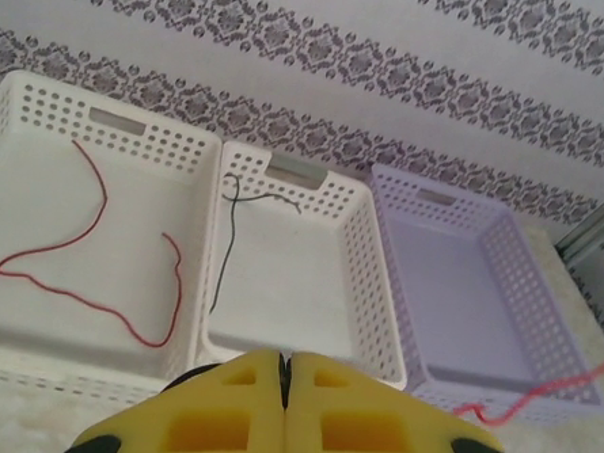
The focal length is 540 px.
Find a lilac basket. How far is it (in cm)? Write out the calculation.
Location: (485, 334)
Endpoints: (400, 170), (510, 405)
Size in pixels = sqrt((510 - 400)**2 + (405 - 170)**2) = 259 px
True size ~ 34.0 cm
Depth = focal length * true size / size in pixels = 540 * 34.0 / 259 = 70.9 cm
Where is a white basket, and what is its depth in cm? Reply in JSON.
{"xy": [14, 187], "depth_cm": 58.7}
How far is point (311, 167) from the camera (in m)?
0.697
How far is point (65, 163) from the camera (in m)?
0.639
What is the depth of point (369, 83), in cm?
71.9
